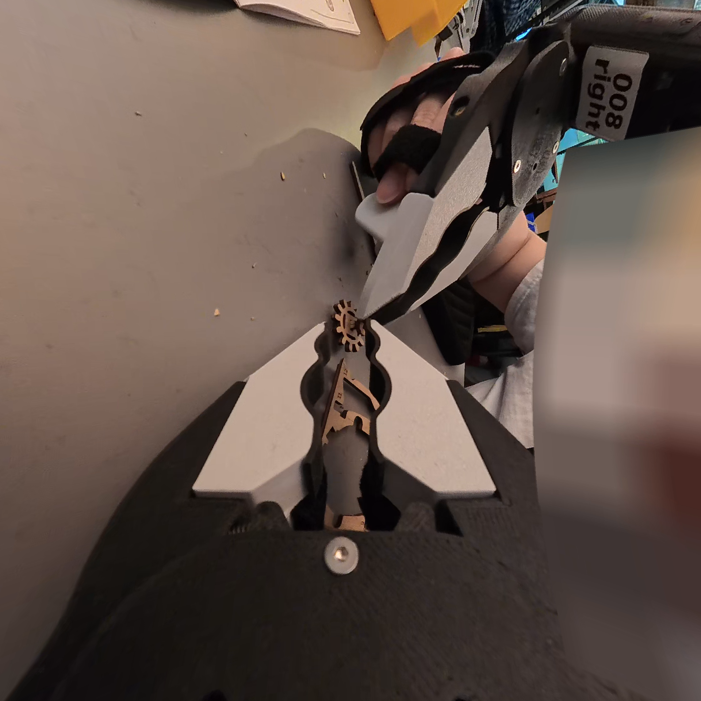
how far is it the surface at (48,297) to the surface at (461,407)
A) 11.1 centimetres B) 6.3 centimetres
A)
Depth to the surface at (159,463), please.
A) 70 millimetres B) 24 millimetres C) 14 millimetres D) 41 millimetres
A)
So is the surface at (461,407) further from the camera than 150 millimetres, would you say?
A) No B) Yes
A)
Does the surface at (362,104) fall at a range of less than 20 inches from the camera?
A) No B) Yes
B)
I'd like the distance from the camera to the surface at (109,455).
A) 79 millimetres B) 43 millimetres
A)
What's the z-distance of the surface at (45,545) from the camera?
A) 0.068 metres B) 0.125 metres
A)
